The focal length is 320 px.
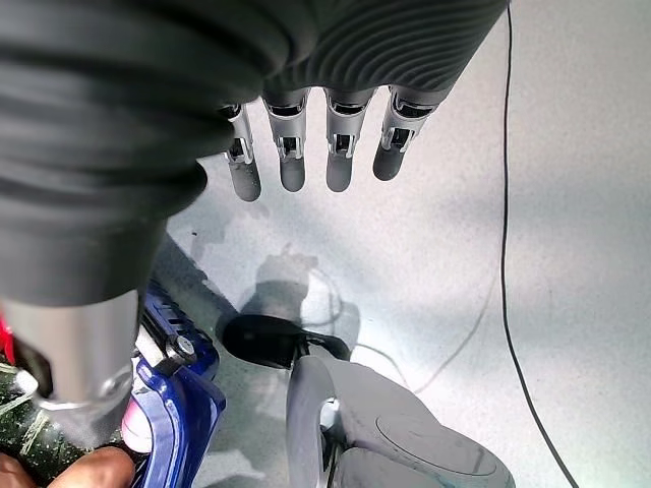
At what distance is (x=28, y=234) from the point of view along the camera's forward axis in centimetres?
4.4

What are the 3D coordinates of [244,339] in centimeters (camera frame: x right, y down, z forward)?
(-9.8, 12.0, 48.5)

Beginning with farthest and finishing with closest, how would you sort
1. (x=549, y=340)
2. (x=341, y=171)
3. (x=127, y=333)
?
1. (x=549, y=340)
2. (x=341, y=171)
3. (x=127, y=333)

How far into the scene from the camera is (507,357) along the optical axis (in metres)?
0.538

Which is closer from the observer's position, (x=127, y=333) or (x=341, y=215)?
(x=127, y=333)

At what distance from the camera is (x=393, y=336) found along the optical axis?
54.0 cm

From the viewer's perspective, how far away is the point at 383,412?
22.1 cm

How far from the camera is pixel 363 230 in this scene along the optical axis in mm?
560

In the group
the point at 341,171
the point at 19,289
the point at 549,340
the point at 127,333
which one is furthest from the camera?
the point at 549,340

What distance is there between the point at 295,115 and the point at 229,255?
0.433 metres

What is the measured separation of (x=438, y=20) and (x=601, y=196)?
0.719 metres

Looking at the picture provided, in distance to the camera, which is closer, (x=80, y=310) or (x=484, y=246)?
(x=80, y=310)

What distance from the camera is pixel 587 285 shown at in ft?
1.818

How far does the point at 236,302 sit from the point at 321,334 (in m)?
0.154

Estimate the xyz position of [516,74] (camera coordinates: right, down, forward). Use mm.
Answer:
(385, -346, 602)

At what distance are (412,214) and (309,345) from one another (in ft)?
0.954

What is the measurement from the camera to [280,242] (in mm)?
553

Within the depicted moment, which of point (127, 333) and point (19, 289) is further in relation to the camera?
point (127, 333)

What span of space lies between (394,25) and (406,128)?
79 mm

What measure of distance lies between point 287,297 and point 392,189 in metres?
0.265

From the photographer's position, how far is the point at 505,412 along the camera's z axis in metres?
0.525

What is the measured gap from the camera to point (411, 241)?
0.559 m

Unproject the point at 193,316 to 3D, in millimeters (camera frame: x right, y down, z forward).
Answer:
(-193, 95, 534)
